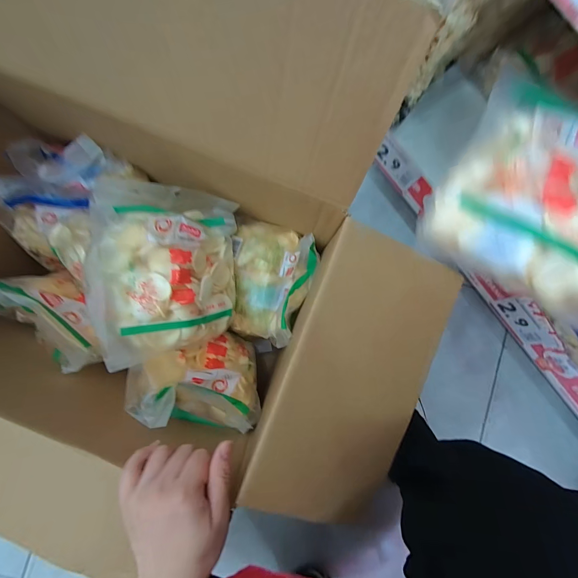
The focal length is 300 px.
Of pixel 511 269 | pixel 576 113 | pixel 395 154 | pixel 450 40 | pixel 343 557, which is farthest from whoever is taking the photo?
pixel 343 557

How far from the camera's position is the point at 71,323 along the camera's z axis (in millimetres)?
432

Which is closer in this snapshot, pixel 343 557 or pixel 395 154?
pixel 395 154

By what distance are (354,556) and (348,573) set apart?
0.029 m

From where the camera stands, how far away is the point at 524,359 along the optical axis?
0.632 m

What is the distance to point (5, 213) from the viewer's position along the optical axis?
0.470 m

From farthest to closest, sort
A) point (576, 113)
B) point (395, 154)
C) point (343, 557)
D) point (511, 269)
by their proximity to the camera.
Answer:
1. point (343, 557)
2. point (395, 154)
3. point (576, 113)
4. point (511, 269)

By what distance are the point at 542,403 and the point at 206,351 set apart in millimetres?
691

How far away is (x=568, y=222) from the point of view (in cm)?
27.3

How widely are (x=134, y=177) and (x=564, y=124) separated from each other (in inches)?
22.46

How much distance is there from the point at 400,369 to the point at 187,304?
274mm

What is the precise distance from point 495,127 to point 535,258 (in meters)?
0.138

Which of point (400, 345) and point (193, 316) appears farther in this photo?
point (193, 316)

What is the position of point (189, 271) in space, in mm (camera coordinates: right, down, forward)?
(-134, -24, 414)

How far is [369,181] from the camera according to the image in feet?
2.083

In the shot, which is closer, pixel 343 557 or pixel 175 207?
pixel 175 207

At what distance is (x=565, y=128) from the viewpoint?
0.316 m

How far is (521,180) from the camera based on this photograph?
0.939ft

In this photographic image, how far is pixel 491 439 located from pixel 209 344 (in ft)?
1.999

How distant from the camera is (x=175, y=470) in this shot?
28.2 centimetres

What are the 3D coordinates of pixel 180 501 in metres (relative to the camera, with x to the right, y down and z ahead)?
(-0.091, 0.179, 0.257)

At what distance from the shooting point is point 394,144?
53.6 cm

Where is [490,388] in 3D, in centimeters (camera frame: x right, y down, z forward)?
(42.2, 20.9, 63.7)
